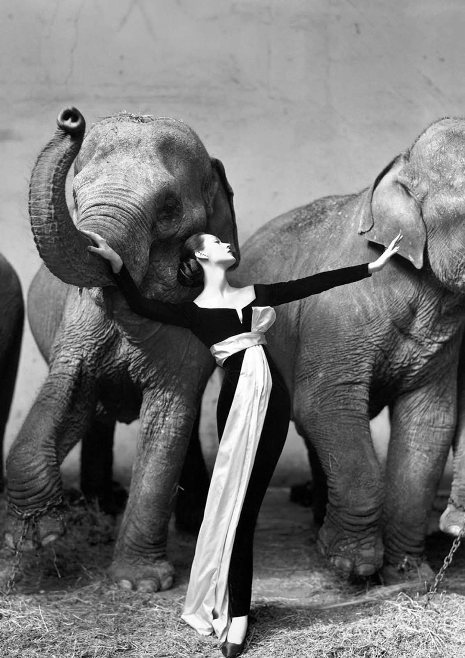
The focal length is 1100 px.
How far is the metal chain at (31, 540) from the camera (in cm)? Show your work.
Edges: (4, 496), (4, 593)
True size ≈ 36.8 cm
Size in the image = 593 - 496 = 97 px
Depth = focal length * true size / size in the image = 1100 * 36.8 / 97 = 417.3 cm
